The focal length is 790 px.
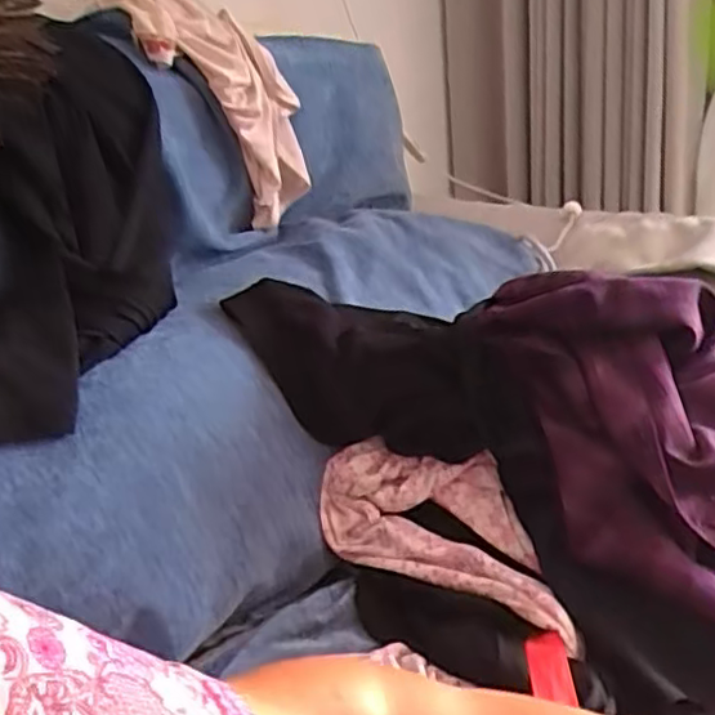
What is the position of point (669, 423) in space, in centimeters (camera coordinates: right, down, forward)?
(23.3, 4.9, 58.2)

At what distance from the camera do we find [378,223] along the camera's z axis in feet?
3.257

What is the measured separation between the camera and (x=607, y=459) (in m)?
0.597

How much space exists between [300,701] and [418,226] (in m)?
0.777

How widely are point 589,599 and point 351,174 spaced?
0.677 meters

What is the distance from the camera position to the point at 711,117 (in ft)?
5.114

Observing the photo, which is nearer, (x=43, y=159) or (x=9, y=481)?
(x=9, y=481)

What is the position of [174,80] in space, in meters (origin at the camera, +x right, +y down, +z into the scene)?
(-0.200, -0.303, 0.861)

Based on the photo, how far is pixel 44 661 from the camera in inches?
9.07

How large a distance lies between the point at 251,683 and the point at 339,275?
59.1 centimetres

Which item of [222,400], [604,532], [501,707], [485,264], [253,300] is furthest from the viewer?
[485,264]

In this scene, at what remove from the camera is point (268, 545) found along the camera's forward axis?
0.639 meters

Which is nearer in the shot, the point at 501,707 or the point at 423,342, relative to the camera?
the point at 501,707

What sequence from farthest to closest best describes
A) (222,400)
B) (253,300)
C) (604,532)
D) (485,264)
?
(485,264) → (253,300) → (222,400) → (604,532)

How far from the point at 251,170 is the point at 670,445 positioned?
57.1cm

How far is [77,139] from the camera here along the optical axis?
2.409 feet

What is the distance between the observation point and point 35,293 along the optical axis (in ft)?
2.236

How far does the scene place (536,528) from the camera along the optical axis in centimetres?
62.5

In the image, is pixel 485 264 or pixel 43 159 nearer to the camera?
pixel 43 159

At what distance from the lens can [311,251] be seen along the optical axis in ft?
2.957

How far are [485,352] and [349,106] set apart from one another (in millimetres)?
521

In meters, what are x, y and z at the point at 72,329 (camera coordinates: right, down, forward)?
(-0.240, -0.024, 0.667)

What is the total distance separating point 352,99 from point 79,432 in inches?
24.12
